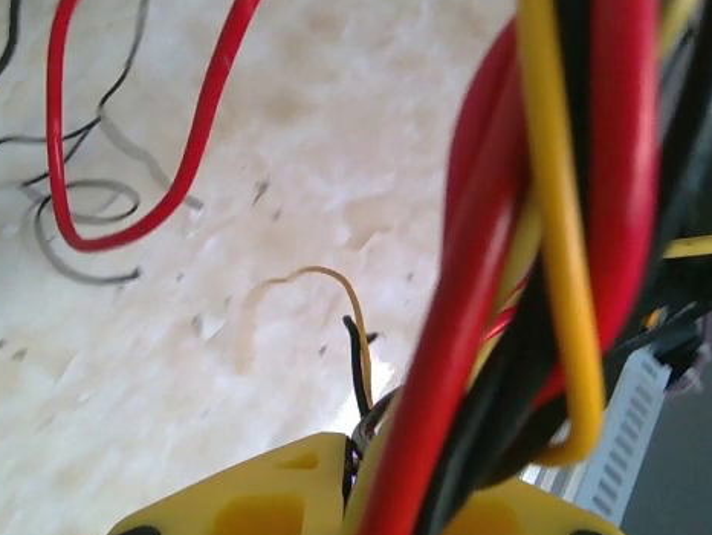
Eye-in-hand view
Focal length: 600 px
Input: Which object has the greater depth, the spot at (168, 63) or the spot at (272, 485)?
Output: the spot at (168, 63)
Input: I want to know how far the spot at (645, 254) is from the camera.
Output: 0.047m
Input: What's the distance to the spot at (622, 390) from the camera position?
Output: 0.410m
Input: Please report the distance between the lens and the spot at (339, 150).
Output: 0.353m
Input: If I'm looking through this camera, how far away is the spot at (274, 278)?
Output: 0.315m
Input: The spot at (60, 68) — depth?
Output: 0.289m
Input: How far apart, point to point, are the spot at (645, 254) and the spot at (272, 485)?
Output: 0.052m
